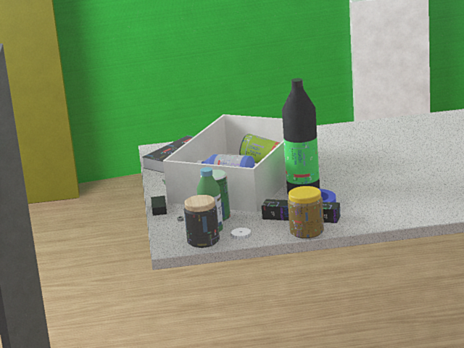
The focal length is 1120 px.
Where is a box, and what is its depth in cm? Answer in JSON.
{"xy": [159, 205], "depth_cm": 291.0}
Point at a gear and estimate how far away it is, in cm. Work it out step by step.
Location: (241, 233)
Edges: (230, 233), (251, 233)
Span in the image = 251 − 230 = 21 px
Actual span ≈ 5.0 cm
Distance = focal length × actual span ÷ span in the image = 1120 × 5.0 ÷ 21 = 266.7 cm
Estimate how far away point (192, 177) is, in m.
2.919
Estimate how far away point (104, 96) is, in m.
5.448
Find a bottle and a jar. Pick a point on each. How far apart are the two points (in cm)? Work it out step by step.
Bottle: pixel (300, 138), depth ≈ 287.9 cm
Jar: pixel (305, 212), depth ≈ 267.5 cm
Gap in the image plane ≈ 18.3 cm
Depth gap = 287.9 − 267.5 = 20.4 cm
Total distance = √(gap in the image plane² + depth gap²) = √(18.3² + 20.4²) = 27.4 cm
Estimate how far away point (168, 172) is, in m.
2.946
